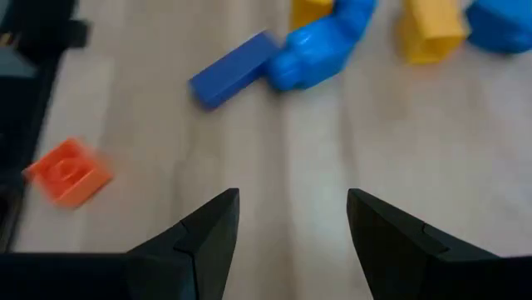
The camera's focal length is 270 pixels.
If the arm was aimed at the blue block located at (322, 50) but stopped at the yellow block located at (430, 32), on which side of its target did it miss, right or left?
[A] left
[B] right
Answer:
B
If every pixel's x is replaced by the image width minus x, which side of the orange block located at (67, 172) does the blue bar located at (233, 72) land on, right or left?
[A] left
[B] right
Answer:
A
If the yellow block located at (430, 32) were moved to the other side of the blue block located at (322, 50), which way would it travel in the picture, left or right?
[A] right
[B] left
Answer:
B
